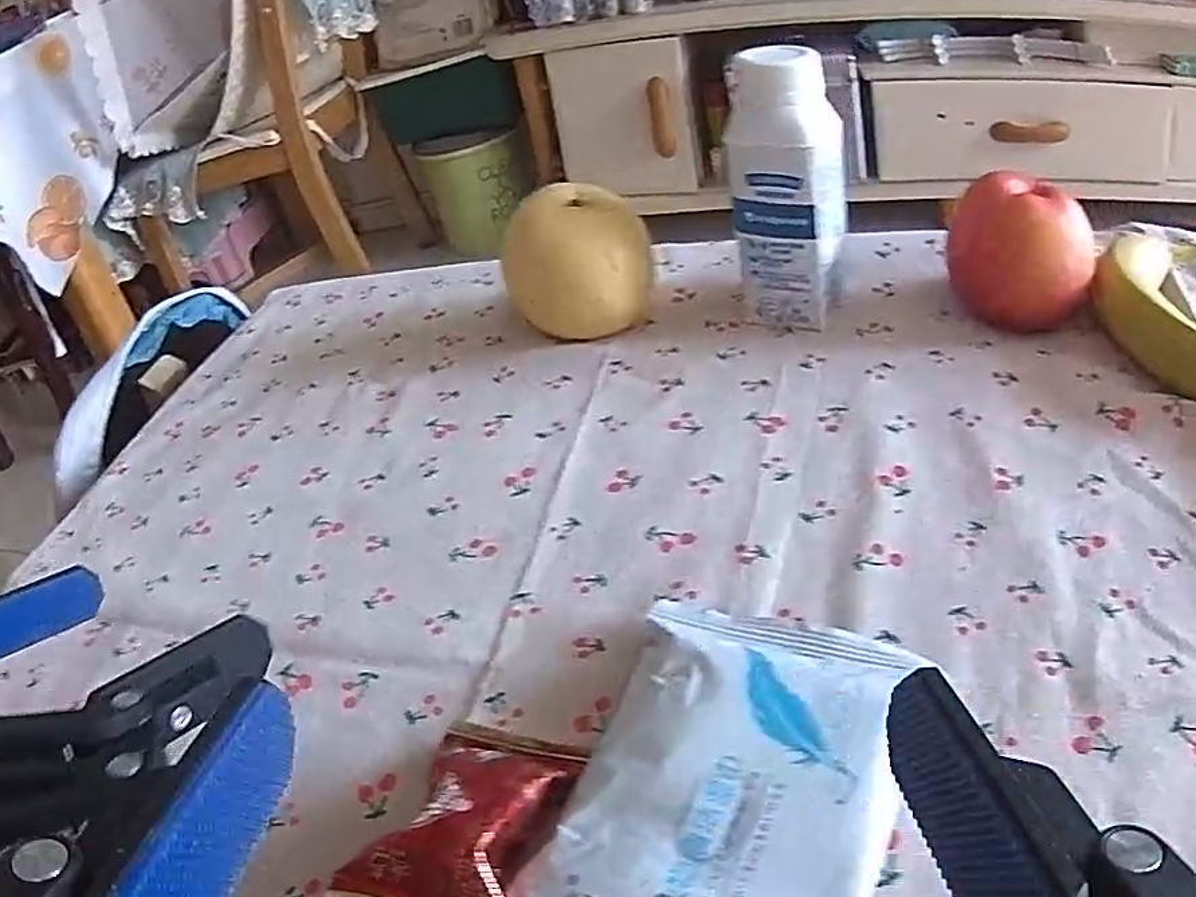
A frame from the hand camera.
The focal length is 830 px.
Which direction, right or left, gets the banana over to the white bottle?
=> left
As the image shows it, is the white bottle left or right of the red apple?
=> left
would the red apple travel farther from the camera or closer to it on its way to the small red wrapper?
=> closer
